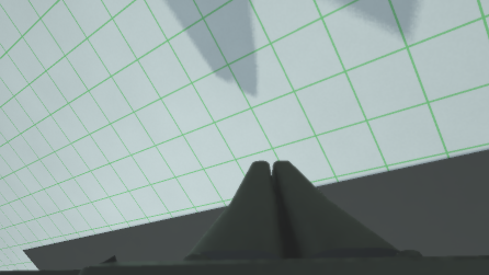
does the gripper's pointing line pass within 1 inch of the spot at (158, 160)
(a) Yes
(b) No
(b) No
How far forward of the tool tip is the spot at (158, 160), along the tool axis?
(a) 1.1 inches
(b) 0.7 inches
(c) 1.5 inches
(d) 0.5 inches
(c) 1.5 inches
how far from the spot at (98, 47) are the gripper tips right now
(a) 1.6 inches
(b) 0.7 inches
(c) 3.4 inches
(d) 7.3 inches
(c) 3.4 inches
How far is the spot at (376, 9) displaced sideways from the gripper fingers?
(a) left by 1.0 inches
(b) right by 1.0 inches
(b) right by 1.0 inches
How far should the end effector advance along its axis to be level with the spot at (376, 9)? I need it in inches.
0.3 inches
